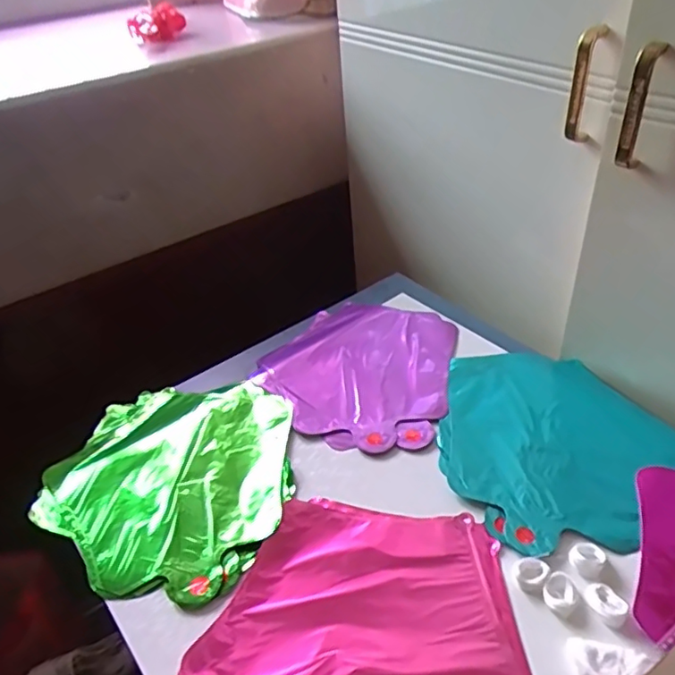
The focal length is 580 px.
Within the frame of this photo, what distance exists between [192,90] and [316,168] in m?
0.417

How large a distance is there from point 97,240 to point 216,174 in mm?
271

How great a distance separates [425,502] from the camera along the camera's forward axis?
0.524m

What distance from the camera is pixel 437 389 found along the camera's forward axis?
64.0cm

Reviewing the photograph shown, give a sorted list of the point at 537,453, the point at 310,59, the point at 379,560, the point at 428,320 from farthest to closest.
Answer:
the point at 310,59
the point at 428,320
the point at 537,453
the point at 379,560

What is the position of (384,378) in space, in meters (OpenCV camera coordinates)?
(0.054, 0.047, 0.657)

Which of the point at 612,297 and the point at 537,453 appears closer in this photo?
the point at 537,453

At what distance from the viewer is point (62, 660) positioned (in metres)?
0.895

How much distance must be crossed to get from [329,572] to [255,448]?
151 millimetres

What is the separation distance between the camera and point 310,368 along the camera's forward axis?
0.687 metres

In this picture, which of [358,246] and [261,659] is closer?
[261,659]

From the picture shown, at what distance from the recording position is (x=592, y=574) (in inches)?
18.02

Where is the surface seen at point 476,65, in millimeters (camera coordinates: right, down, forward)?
(270, -525, 1115)

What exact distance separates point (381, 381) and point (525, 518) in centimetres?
21.7

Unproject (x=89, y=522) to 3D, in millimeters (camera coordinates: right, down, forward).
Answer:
(-229, 171, 535)

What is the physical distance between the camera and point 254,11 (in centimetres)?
120.8

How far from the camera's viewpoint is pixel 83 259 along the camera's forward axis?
120.1 cm

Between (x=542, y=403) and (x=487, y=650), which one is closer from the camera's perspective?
(x=487, y=650)

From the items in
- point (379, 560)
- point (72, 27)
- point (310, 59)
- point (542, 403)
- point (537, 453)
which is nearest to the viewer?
point (379, 560)

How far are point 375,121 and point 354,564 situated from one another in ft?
2.711

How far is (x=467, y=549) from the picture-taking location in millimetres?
485

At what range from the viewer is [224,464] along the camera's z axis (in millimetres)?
577

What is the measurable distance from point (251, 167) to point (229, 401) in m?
0.698
